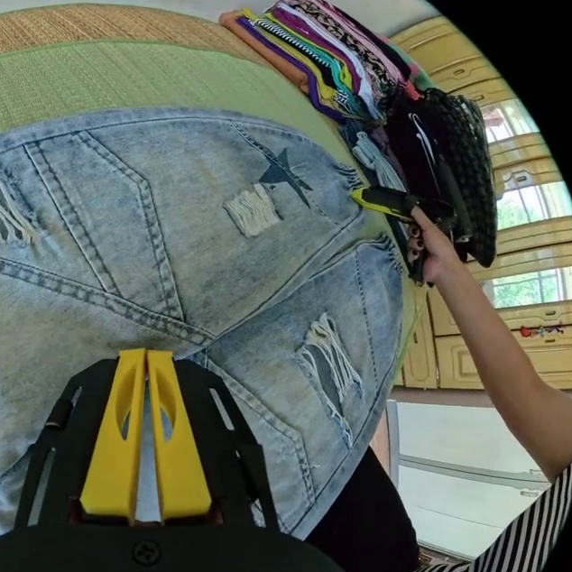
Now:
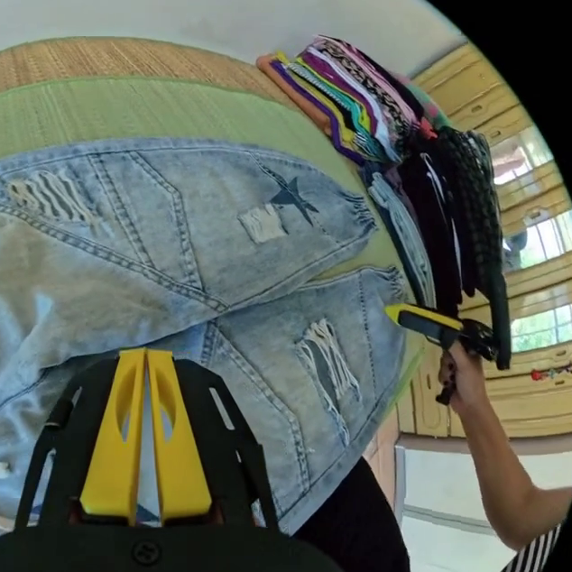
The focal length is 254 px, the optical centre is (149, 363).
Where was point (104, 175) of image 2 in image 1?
[45, 169]
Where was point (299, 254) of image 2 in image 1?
[300, 245]
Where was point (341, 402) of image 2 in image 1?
[344, 404]
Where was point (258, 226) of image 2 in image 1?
[248, 214]
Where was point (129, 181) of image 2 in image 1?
[79, 173]
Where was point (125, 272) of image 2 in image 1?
[84, 306]
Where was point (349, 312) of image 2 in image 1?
[348, 298]
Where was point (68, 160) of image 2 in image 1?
out of view
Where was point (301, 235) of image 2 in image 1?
[298, 219]
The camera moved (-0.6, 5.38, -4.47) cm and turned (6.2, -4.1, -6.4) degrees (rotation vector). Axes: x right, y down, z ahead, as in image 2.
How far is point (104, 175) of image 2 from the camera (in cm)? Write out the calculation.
In image 1: (45, 169)
Lens distortion: too large to triangulate
Depth ≈ 21.6 cm
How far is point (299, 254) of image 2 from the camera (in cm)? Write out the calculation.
In image 1: (300, 245)
Lens distortion: too large to triangulate
Depth ≈ 26.4 cm
